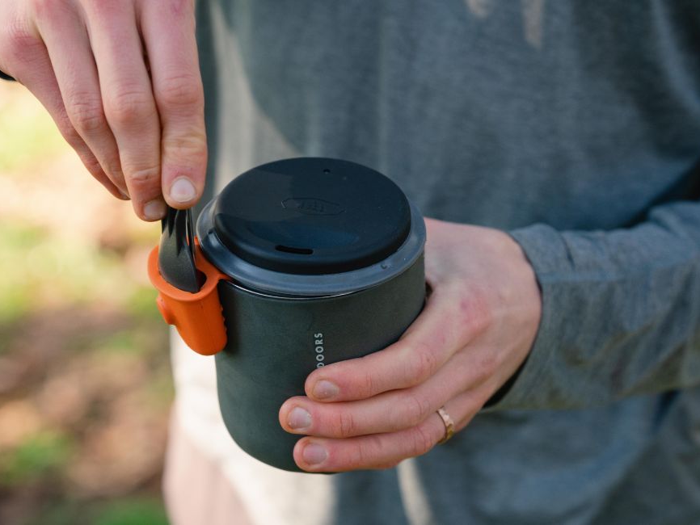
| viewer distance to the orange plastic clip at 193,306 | 0.544 metres |
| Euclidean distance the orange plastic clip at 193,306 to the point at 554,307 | 0.215 metres |
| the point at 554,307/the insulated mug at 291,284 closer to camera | the insulated mug at 291,284 |
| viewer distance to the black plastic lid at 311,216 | 0.554 metres |
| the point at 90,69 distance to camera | 0.539 metres |
